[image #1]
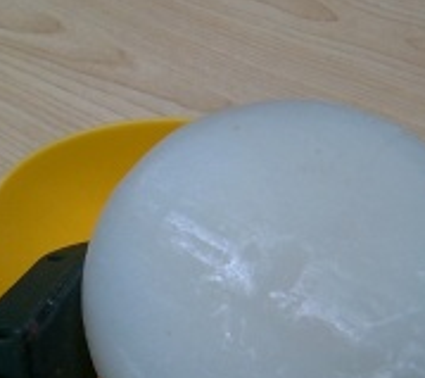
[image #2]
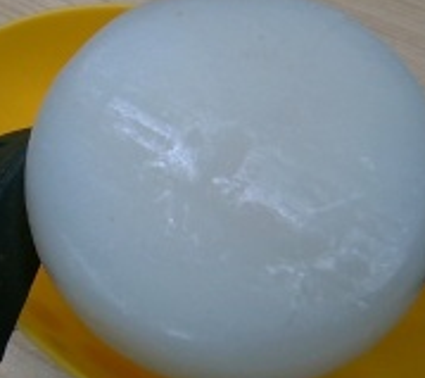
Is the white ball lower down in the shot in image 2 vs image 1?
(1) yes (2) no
2

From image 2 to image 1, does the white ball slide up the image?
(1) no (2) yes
1

